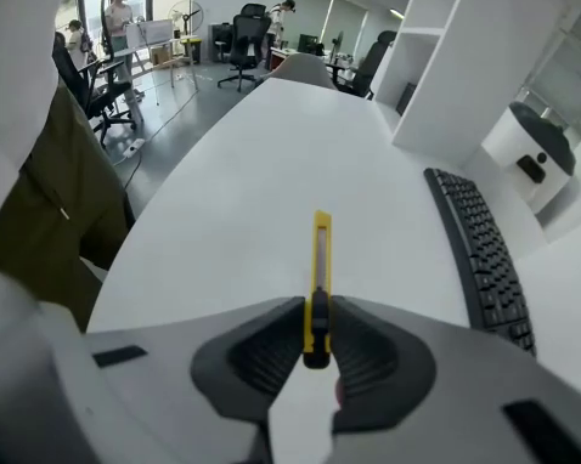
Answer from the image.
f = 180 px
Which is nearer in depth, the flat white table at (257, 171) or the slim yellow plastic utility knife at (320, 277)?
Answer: The closer one is the slim yellow plastic utility knife.
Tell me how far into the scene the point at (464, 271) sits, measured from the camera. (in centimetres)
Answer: It's about 17.7 centimeters away.
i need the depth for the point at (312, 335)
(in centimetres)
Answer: About 11.1 centimeters.
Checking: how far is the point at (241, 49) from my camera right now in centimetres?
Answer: That's 159.1 centimeters.
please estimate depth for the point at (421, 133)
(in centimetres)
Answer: That's 29.3 centimeters.
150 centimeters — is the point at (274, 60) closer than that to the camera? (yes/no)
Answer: no
